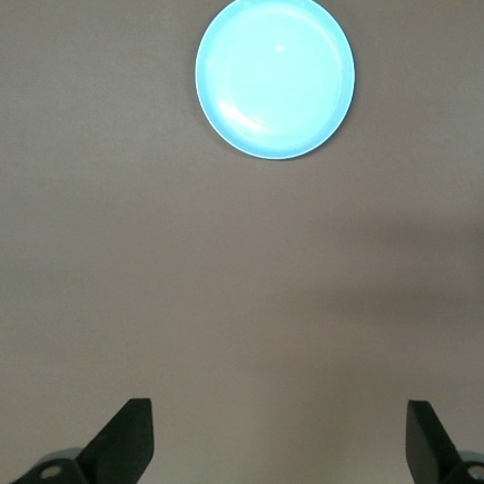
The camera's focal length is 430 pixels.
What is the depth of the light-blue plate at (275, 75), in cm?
50.0
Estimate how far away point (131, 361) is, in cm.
59.5
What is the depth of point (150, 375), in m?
0.600
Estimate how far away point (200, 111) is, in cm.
52.3
